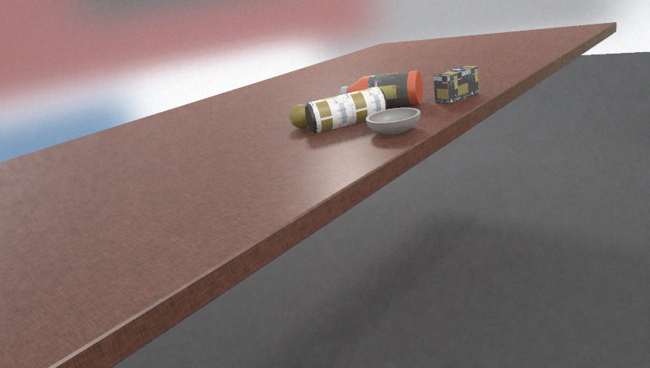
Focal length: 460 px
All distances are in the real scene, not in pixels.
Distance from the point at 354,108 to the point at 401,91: 4.5 inches
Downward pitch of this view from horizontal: 21°
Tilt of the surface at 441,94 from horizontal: 90°
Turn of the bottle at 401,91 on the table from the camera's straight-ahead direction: 64°
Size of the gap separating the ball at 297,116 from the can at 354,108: 0.3 inches
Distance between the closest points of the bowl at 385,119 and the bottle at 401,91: 3.8 inches
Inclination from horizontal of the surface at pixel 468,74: 90°
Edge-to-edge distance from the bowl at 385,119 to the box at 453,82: 4.6 inches
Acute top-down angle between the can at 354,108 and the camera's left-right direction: 17°
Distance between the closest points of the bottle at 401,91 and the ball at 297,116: 3.5 inches
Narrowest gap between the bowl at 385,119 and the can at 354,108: 1.4 inches
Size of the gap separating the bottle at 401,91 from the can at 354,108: 0.9 inches
